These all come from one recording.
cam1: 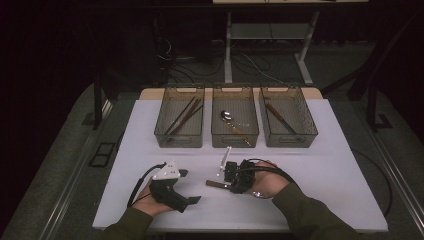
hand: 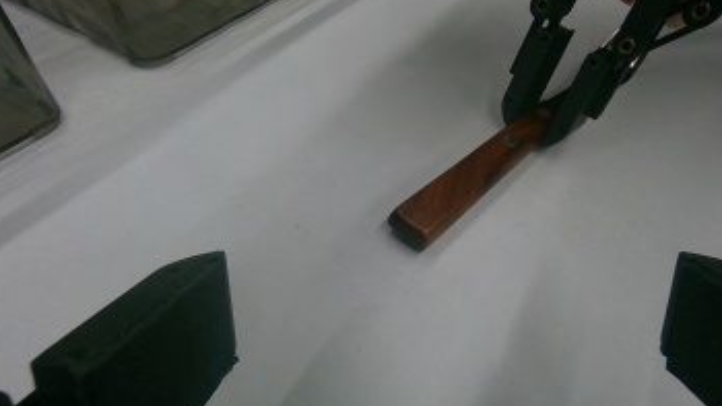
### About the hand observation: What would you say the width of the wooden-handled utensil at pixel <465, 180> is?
1.5 centimeters.

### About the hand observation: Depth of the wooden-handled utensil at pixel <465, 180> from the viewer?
16.1 centimeters.

